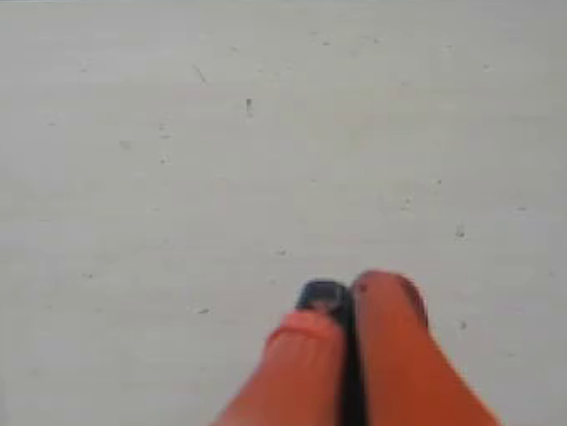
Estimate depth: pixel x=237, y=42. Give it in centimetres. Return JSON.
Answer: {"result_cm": 60.4}
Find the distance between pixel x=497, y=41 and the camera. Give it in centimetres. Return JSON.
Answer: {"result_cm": 57.6}
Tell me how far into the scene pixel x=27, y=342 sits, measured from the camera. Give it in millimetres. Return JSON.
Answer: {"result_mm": 381}
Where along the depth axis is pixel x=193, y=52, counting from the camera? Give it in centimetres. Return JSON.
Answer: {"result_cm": 59.6}
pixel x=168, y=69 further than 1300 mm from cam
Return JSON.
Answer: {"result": false}
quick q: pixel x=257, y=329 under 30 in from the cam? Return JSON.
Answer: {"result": true}
